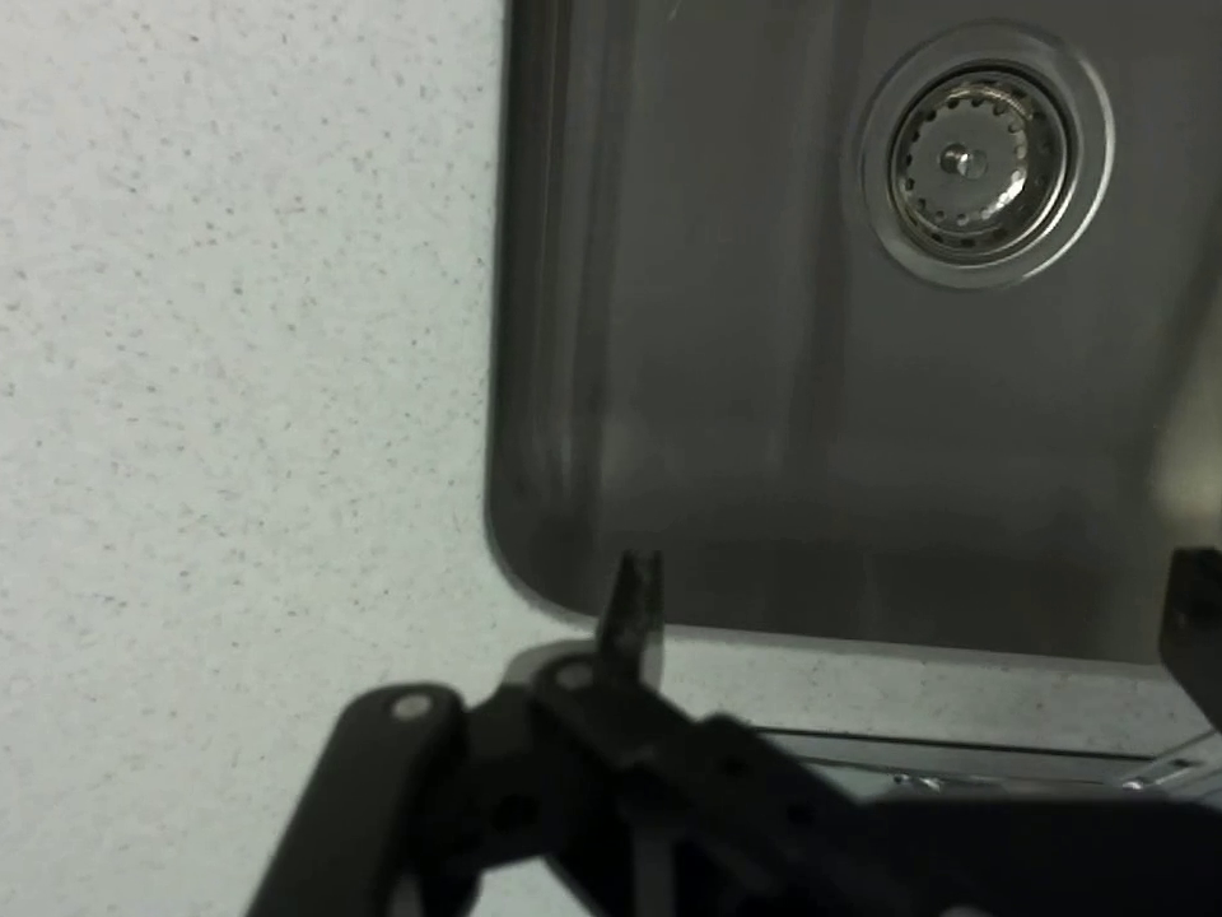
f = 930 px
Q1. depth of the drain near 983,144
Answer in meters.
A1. 0.431 meters

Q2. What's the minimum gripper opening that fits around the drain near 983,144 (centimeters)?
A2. 8.3 centimeters

